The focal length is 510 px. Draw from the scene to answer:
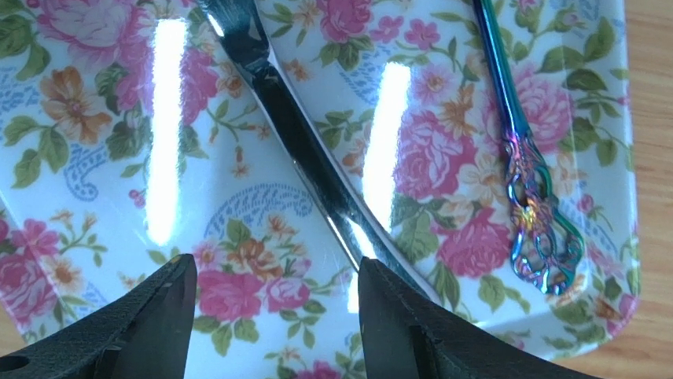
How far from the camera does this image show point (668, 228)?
0.198 m

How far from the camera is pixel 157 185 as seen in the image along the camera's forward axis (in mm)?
171

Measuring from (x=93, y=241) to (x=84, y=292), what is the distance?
0.075ft

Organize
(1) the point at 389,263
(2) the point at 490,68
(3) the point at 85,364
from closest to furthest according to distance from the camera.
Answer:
(3) the point at 85,364, (2) the point at 490,68, (1) the point at 389,263

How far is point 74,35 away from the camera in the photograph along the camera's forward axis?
151mm

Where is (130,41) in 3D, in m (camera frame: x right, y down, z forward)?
(-0.064, -0.046, 0.153)

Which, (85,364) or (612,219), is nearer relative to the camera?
(85,364)

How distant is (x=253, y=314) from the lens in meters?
0.192

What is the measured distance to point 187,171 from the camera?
0.170m

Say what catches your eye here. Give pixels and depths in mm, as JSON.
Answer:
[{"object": "floral tray", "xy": [64, 152], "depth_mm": 163}, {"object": "knife", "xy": [241, 22], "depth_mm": 152}]

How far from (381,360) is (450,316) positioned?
2.3 centimetres

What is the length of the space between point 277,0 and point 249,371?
0.141 meters

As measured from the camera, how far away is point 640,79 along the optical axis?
17.7 centimetres

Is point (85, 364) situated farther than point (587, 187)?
No

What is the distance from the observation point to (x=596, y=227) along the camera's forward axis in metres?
0.188

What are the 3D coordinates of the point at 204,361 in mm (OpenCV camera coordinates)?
(-53, 69, 198)

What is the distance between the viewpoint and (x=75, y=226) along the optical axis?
0.568 ft

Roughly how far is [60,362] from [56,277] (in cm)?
12.9
